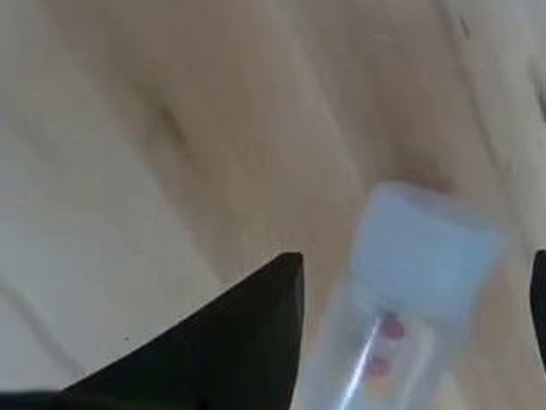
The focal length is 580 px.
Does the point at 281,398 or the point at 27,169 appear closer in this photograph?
the point at 281,398

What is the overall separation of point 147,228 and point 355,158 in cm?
5.4

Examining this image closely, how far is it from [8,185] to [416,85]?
9.7 centimetres

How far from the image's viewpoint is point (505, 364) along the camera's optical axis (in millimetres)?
179

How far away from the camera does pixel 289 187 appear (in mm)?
147

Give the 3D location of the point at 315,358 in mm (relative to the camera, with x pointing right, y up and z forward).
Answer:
(12, -42, 159)

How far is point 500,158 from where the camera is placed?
0.482 ft

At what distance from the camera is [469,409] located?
7.32 inches

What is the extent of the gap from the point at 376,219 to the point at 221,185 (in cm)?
3.9

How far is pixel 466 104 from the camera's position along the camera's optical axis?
14.0 centimetres

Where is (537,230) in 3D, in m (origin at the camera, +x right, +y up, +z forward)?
(0.076, -0.007, 0.157)

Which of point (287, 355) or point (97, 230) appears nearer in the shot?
point (287, 355)

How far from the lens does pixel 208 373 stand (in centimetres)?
6.5

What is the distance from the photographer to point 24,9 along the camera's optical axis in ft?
0.412

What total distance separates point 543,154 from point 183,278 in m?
0.101

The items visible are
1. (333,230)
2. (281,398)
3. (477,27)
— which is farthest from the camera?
(333,230)

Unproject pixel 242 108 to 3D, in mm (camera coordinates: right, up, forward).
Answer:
(-7, 23, 137)

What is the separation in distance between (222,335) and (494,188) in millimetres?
103

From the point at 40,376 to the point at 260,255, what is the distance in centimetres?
6.7

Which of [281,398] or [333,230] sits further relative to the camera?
[333,230]

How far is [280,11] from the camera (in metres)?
0.128

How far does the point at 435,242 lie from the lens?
132 mm

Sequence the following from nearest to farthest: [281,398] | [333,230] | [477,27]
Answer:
[281,398]
[477,27]
[333,230]
